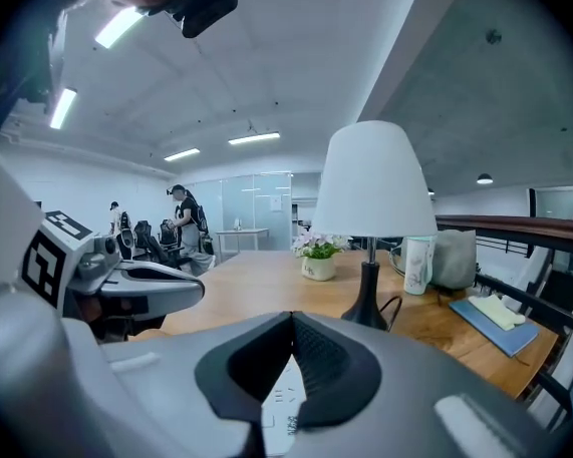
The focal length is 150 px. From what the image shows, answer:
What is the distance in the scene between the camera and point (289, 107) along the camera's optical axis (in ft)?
10.002

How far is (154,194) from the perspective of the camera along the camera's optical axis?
409.5 cm

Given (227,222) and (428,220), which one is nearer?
(428,220)

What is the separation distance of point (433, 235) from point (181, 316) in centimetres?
51.9

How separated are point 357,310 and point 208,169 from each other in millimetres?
5445

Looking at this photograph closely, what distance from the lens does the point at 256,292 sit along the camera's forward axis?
17.31 inches

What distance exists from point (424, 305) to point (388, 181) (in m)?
0.362

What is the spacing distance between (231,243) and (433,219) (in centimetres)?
425.4

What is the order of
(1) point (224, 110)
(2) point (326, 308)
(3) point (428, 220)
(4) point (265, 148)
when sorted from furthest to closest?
(4) point (265, 148) → (1) point (224, 110) → (2) point (326, 308) → (3) point (428, 220)

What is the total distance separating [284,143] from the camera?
418.6cm

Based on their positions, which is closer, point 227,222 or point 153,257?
point 153,257

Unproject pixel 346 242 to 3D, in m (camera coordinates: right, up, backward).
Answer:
(0.214, -0.045, -0.515)

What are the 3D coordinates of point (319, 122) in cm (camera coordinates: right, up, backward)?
(83.1, 277.2, -346.2)

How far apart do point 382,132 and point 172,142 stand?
18.625ft

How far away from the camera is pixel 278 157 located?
425.3cm

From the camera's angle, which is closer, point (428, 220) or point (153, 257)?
point (428, 220)

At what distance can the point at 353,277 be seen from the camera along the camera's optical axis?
514 millimetres

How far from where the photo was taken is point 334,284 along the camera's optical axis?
1.548 feet

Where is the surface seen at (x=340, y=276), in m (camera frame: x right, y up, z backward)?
(0.205, -0.178, -0.536)

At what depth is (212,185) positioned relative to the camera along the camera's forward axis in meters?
4.433

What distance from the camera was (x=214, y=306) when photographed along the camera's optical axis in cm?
35.7

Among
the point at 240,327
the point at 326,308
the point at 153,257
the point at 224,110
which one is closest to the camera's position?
the point at 240,327

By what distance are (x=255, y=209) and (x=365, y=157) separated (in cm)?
429.1
